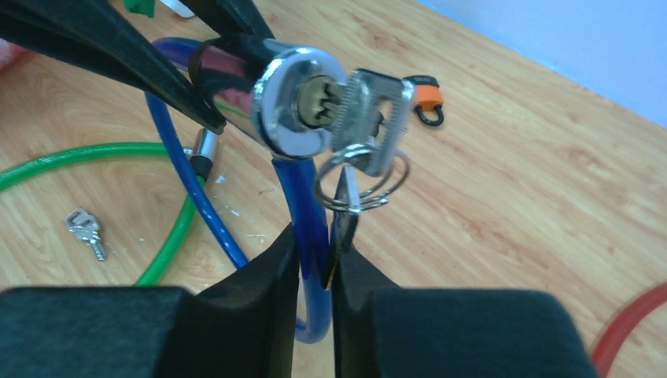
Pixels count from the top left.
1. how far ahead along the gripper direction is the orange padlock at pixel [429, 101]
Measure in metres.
about 0.257 m
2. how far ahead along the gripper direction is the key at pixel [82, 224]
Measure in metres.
about 0.074 m
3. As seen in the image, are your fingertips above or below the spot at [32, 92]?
below
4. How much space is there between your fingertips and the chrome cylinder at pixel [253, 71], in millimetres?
about 90 mm
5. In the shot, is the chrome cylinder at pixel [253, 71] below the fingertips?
no
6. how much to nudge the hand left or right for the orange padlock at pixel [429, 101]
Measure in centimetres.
12.4 cm right
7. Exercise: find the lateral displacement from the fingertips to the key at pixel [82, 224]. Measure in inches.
7.9 in left
